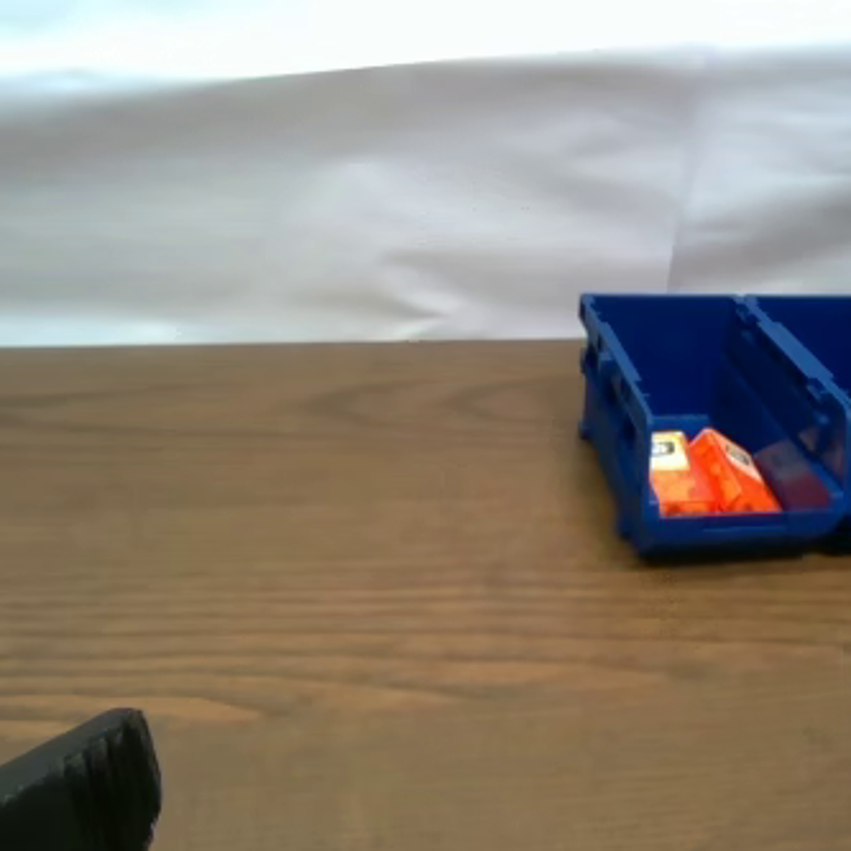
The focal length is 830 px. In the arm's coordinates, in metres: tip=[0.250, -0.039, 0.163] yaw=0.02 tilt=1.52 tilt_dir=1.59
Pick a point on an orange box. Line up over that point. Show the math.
Orange box: pixel (719, 456)
Spot straight below the gripper: below the picture
Error right in the picture ~ 0.080 m
Error up in the picture ~ 0.307 m
Picture right, in the arm's axes = (cos(yaw), sin(yaw)) = (cos(0.02), sin(0.02)) = (1.000, 0.020)
Picture up, in the arm's axes = (-sin(yaw), cos(yaw)) = (-0.020, 1.000)
Move = error right * picture right + error up * picture up = 0.080 * (1.000, 0.020) + 0.307 * (-0.020, 1.000) = (0.074, 0.309) m
Target = tip + move = (0.250, -0.039) + (0.074, 0.309) = (0.324, 0.270) m
Distance to move = sqrt(0.074**2 + 0.309**2) = 0.318 m
Lined up already (within 0.02 m)? 0.318 >= 0.02, so no
